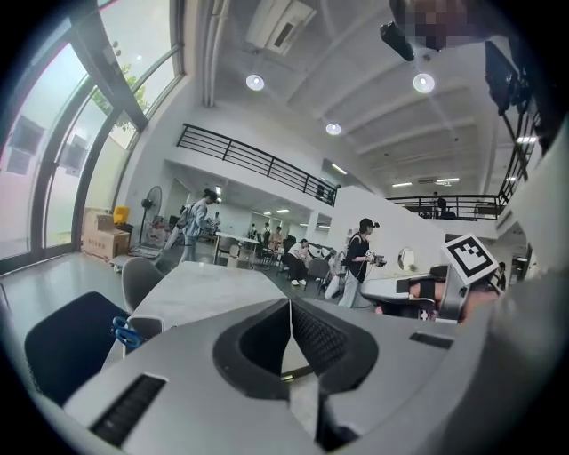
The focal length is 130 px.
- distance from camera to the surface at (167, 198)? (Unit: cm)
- Looks like 374.1 centimeters.
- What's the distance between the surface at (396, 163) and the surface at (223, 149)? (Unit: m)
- About 7.818 meters, straight-line.
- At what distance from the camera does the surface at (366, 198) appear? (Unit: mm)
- The surface at (366, 198) sits about 4052 millimeters away.
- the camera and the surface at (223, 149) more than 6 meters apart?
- nope
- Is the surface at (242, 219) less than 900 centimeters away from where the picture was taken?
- yep
